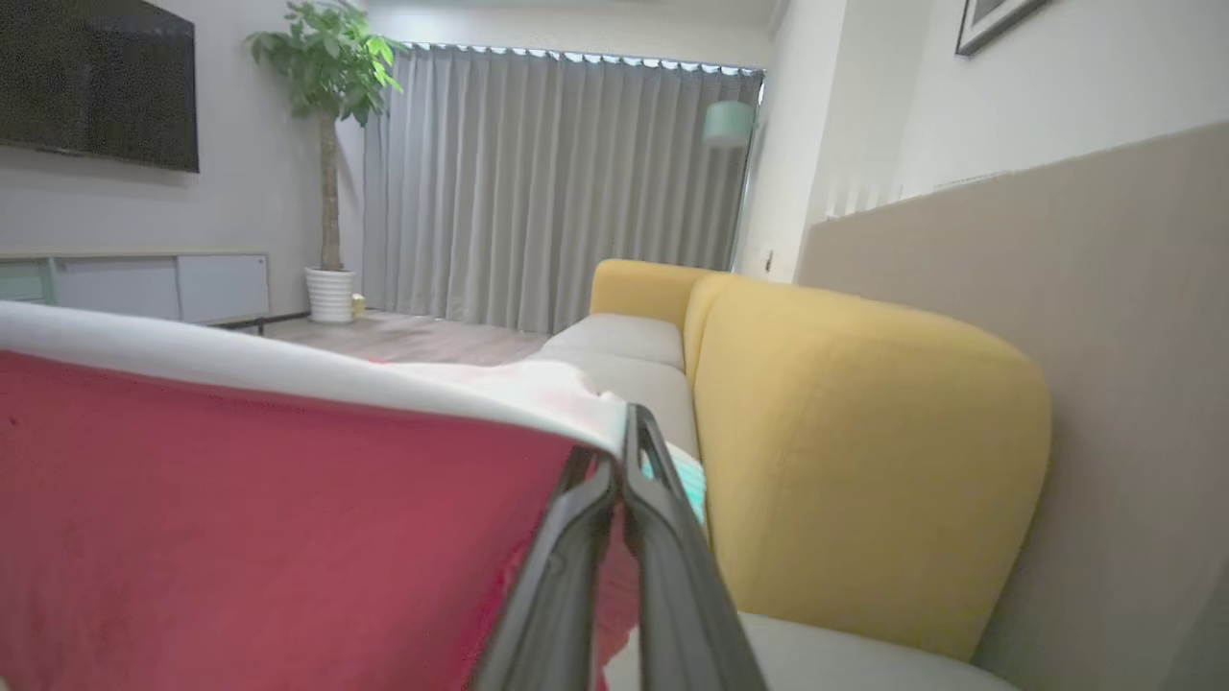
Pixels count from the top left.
Question: Quick check: width of the teal-shaded lamp at 732,116 (metres)? Reply in plain English.
Answer: The estimated width of the teal-shaded lamp at 732,116 is 0.29 m.

Question: Estimate the distance between the camera and the potted plant at 330,59. Use metres. Reply in plain English.
Answer: The distance between the lens and the potted plant at 330,59 is 2.77 m.

Question: Find the depth of the yellow backrest at 872,409. Use metres. Reply in plain English.
Answer: The estimated depth of the yellow backrest at 872,409 from the camera is 0.49 m.

